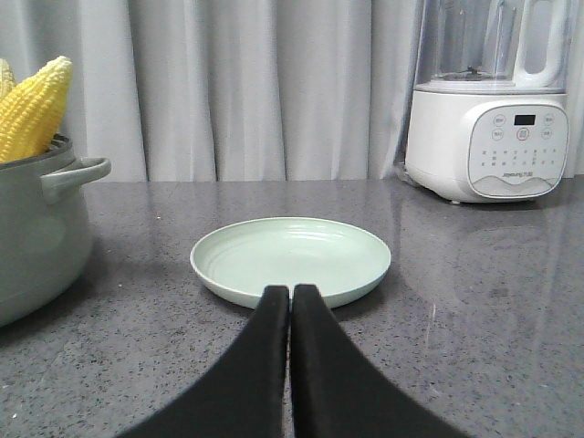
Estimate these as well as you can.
- My fingers vs the cream plate: how far apart, left to right, in centimeters?
- That's 4.1 centimeters left.
- Which way to the pot from the tool tip, left or right?
- Should be left.
